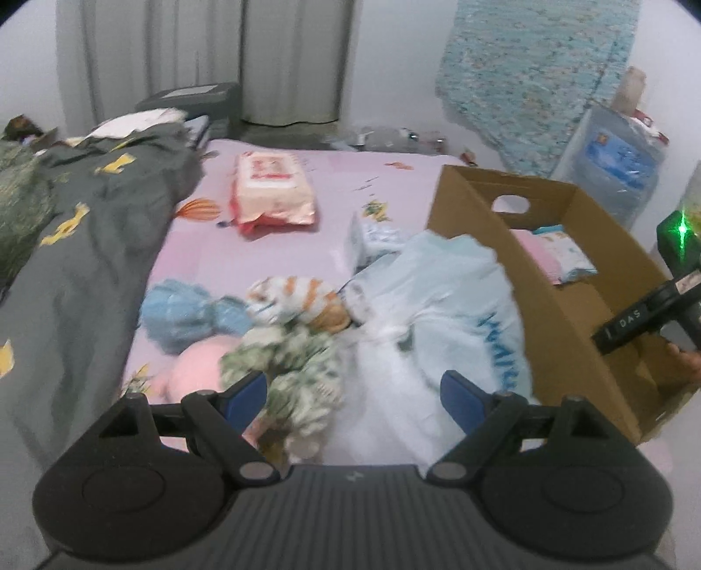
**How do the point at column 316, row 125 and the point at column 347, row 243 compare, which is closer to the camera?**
The point at column 347, row 243.

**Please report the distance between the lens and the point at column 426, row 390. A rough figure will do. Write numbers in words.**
Twenty centimetres.

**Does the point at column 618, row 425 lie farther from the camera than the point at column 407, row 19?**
No.

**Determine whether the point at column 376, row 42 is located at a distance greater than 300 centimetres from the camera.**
No.

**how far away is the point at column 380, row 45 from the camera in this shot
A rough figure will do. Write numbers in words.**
One hundred sixty centimetres.

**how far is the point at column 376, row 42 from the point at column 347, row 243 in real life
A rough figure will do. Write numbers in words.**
One hundred ninety-one centimetres.

